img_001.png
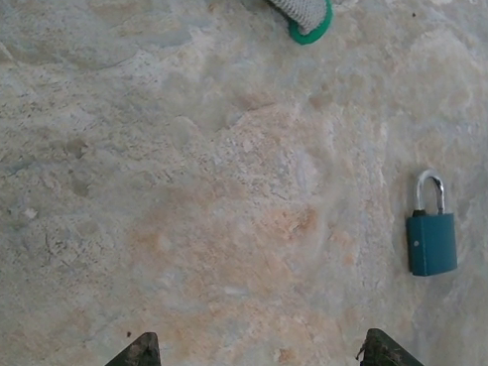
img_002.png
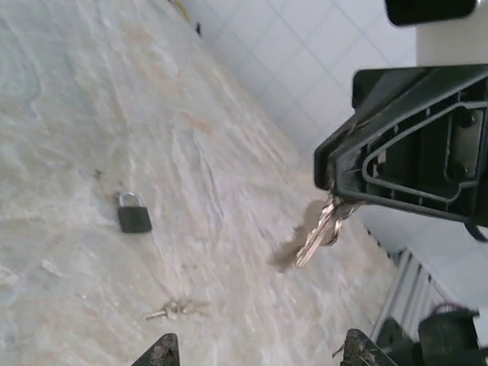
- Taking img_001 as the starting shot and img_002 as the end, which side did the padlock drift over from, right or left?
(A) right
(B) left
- A
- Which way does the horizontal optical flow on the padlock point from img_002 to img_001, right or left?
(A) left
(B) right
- B
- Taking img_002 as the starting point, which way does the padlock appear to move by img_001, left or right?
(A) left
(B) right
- B
